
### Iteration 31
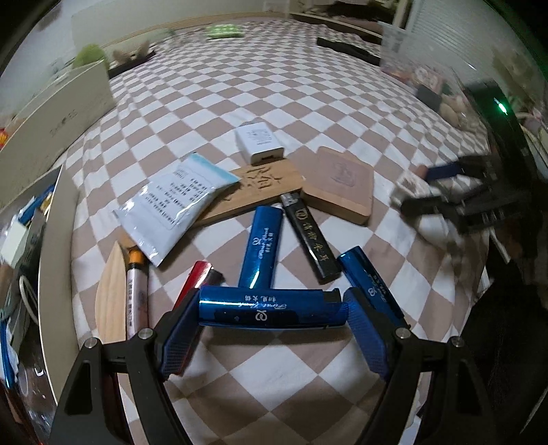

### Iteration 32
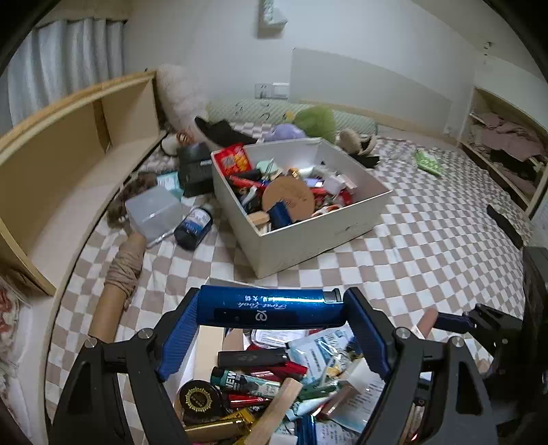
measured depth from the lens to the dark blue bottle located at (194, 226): 35.5 centimetres.
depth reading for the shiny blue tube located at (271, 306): 10.2 centimetres.
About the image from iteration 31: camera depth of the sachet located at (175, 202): 14.9 centimetres.
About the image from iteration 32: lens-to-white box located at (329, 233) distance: 35.7 centimetres.
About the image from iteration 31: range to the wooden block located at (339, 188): 17.3 centimetres.
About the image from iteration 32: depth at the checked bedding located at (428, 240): 43.2 centimetres.
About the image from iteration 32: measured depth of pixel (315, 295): 10.7 centimetres.
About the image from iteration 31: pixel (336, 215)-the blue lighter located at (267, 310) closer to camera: The blue lighter located at (267, 310).
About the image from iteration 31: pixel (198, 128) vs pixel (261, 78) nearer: Pixel (198, 128).
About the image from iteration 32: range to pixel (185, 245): 36.4 centimetres.
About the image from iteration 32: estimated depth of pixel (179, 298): 29.5 centimetres.
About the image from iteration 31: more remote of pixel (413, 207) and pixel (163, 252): Pixel (413, 207).
